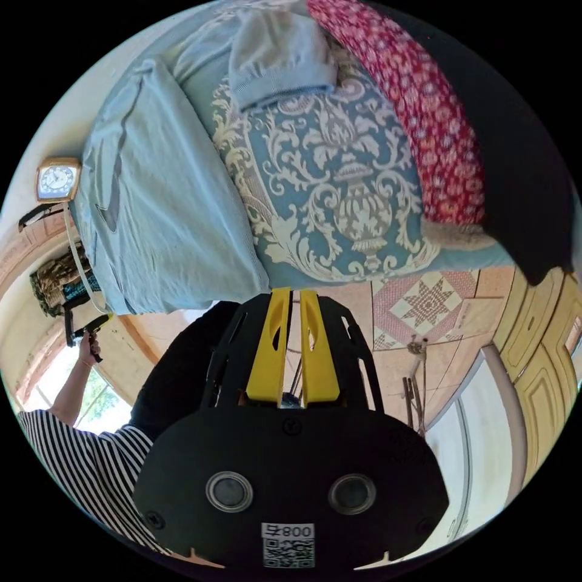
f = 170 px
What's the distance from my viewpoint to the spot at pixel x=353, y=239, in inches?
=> Its depth is about 8.4 inches.
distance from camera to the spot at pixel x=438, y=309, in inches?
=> The spot at pixel x=438, y=309 sits about 30.9 inches away.
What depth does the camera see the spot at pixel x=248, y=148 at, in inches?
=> Roughly 7.3 inches.
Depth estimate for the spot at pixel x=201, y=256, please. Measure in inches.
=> Depth: 11.7 inches.
